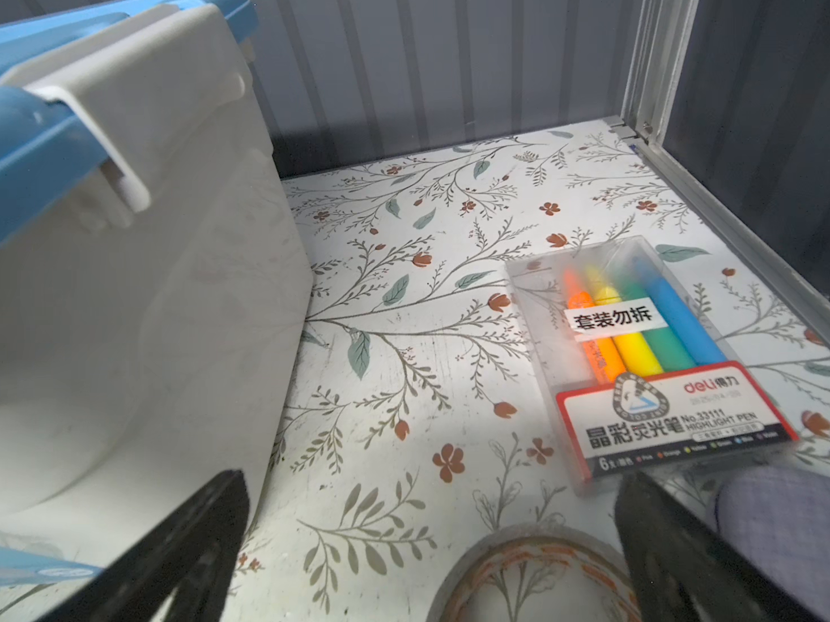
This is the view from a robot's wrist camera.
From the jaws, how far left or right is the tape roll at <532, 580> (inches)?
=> 1.7 in right
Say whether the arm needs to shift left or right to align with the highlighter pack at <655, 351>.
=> right
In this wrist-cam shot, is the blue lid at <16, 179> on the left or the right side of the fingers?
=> left
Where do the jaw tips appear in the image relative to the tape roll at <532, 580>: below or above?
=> above
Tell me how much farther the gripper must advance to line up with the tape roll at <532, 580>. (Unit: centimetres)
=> 2.4 cm
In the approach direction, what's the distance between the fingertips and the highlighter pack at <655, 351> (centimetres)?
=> 9.8 cm
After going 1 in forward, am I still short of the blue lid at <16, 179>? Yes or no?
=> no
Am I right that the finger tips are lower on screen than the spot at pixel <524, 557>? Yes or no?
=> no
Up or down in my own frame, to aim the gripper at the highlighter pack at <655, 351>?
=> down
